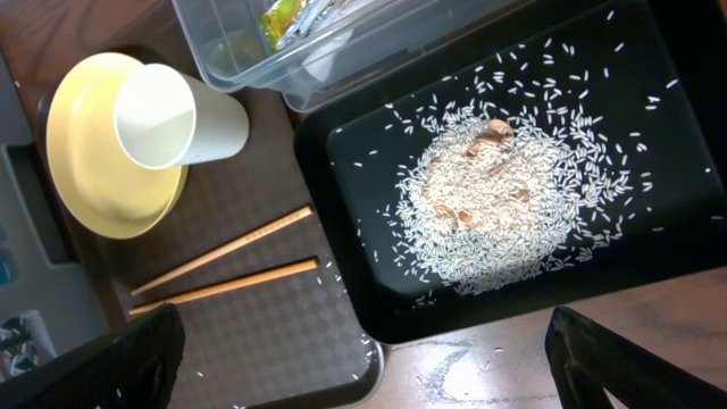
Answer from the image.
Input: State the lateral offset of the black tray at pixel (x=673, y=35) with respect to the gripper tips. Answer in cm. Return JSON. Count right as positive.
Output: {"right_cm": 19.8}
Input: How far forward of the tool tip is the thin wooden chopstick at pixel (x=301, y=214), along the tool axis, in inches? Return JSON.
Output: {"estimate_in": 8.8}
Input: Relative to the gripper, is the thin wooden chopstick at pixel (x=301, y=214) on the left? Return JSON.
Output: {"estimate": true}
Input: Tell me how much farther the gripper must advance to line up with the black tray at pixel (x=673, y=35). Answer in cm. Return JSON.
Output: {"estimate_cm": 18.6}
